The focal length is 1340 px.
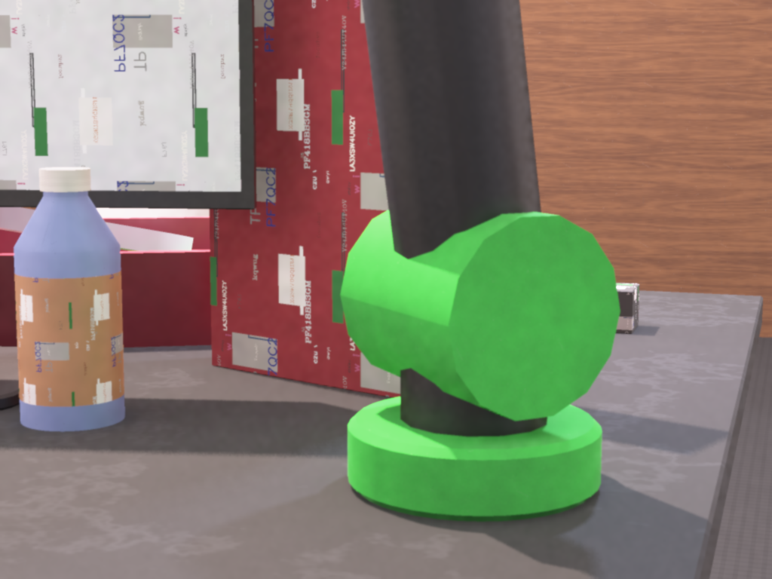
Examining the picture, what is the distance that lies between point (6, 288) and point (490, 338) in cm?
53.6

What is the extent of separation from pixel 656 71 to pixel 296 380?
3.950 metres

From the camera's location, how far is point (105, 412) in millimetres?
807

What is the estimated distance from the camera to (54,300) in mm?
785

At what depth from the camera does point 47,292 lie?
2.575 feet

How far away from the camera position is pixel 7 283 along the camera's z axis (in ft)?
3.391

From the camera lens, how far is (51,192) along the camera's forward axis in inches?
31.32

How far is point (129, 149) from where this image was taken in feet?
2.912

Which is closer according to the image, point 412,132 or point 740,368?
point 412,132

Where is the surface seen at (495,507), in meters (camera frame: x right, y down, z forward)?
(0.051, 0.102, 0.628)

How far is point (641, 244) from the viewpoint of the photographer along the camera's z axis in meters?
4.760

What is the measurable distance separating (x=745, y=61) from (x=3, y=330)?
398.8 cm

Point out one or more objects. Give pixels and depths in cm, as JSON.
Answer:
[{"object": "bottle", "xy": [68, 310], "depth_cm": 78.7}]

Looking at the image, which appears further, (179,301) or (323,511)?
(179,301)

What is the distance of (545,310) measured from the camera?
0.634m

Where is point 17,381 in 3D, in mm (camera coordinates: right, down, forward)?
(-244, 61, 888)

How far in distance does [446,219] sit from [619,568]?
0.179 m

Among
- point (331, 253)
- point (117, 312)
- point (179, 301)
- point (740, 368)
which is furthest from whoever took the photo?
point (179, 301)
